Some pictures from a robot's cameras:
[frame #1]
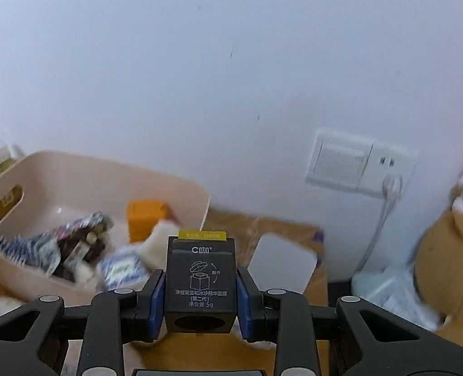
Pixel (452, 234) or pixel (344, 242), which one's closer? Pixel (452, 234) is nearer the lens.
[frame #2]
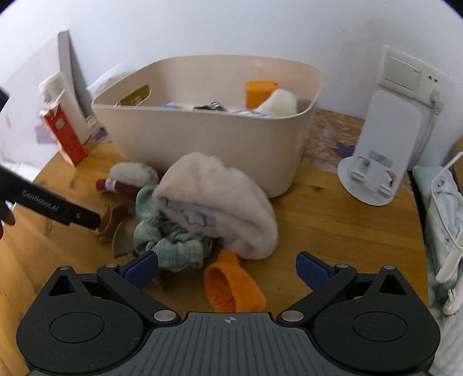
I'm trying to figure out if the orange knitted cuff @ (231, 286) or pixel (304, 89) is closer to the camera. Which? The orange knitted cuff @ (231, 286) is closest.
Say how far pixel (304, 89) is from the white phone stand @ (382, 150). Close to 5.9 in.
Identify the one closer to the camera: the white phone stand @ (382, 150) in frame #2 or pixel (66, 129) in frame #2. The white phone stand @ (382, 150) in frame #2 is nearer the lens.
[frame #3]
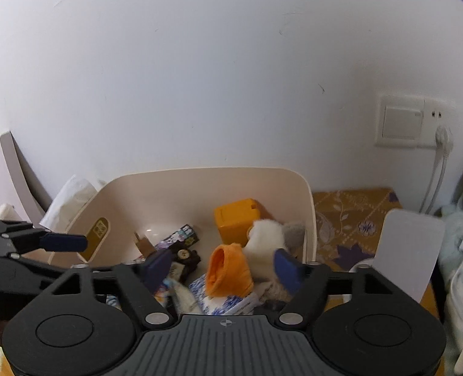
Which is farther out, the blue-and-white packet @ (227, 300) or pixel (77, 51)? I'd go with pixel (77, 51).
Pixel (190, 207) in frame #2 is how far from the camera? It's 7.3 in away.
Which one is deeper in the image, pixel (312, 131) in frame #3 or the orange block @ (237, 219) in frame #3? Pixel (312, 131) in frame #3 is farther.
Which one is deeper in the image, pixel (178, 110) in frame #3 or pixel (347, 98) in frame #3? The farther one is pixel (178, 110) in frame #3.
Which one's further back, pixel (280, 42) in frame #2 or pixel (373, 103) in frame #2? Pixel (280, 42) in frame #2 is further.
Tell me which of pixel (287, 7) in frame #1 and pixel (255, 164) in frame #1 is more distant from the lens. Pixel (255, 164) in frame #1, I'd say.
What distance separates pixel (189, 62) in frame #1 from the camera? About 17.6 in.
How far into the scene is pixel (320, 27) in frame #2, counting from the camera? Pixel (320, 27) in frame #2 sits about 10.5 in away.
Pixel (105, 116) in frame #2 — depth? Maybe 9.5 in.
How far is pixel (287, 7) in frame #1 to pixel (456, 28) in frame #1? ~9.3 in
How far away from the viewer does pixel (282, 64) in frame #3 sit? Pixel (282, 64) in frame #3 sits about 10.5 in away.
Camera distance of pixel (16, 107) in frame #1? 20.5 in.
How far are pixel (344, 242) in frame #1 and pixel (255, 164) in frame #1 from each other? About 8.7 in, straight-line.
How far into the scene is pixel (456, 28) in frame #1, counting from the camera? 13.9 in, roughly.
